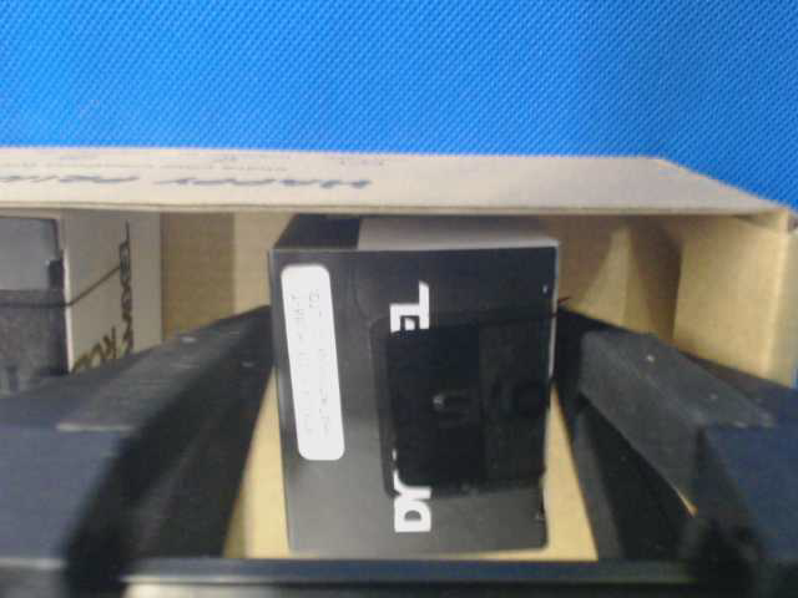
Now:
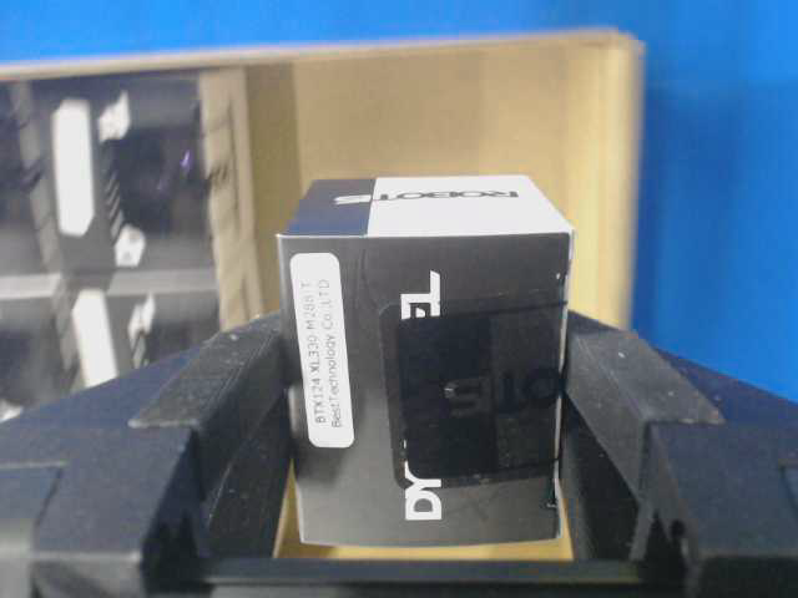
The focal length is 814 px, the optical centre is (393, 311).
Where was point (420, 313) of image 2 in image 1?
moved
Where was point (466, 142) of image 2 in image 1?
hidden
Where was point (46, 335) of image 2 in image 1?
out of view
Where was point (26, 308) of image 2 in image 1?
out of view
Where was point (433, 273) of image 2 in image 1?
moved
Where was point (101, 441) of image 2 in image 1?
on the gripper
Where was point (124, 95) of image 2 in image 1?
out of view
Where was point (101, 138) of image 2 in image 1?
out of view
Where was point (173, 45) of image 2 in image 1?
[48, 131]
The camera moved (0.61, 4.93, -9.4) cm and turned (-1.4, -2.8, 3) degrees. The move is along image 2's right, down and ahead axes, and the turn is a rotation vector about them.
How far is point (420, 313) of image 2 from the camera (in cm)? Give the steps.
Same point in image 1: it moved, so can't triangulate
Estimated depth ~ 12.8 cm
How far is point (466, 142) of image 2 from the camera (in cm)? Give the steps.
Same point in image 1: hidden, so can't triangulate
Estimated depth ~ 27.8 cm
